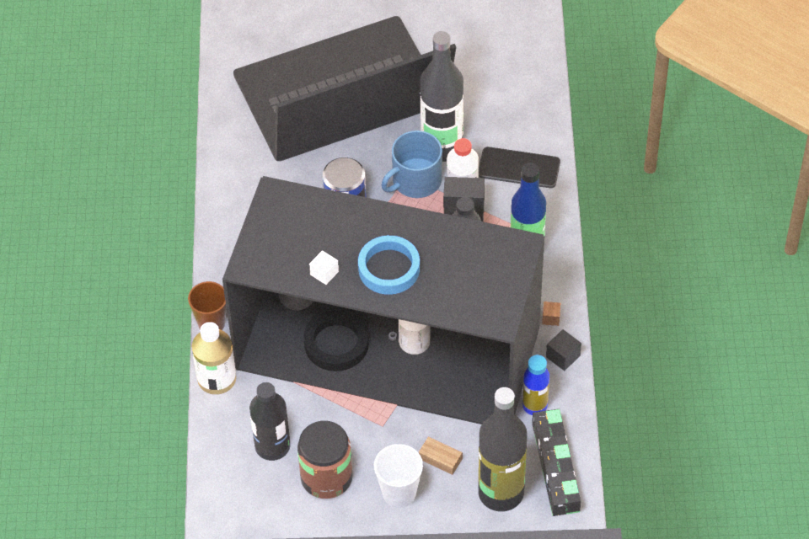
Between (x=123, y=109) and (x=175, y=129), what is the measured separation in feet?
0.462

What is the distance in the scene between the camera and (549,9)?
4.442 metres

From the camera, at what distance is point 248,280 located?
3.769 m

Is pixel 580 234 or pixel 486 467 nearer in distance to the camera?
pixel 486 467

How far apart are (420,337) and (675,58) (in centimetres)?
130.3

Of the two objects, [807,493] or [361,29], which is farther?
[807,493]

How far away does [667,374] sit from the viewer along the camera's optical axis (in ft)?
16.645

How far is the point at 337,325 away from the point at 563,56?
28.59 inches

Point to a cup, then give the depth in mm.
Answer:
(208, 303), 4042 mm

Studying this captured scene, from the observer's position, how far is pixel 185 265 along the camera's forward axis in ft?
17.245

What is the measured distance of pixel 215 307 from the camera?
4.049 metres

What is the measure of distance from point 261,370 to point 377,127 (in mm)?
557

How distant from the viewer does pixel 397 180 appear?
13.711ft

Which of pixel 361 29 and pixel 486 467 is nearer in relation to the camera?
pixel 486 467

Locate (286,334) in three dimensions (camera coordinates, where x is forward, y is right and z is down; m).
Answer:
(4.029, -0.203, 0.112)

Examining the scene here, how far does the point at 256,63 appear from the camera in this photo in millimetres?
4364

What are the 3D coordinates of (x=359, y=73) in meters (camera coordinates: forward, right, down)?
(4.345, -0.083, -0.363)

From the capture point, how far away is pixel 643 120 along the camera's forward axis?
5.470 metres

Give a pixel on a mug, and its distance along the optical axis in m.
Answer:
(415, 165), 4.229 m
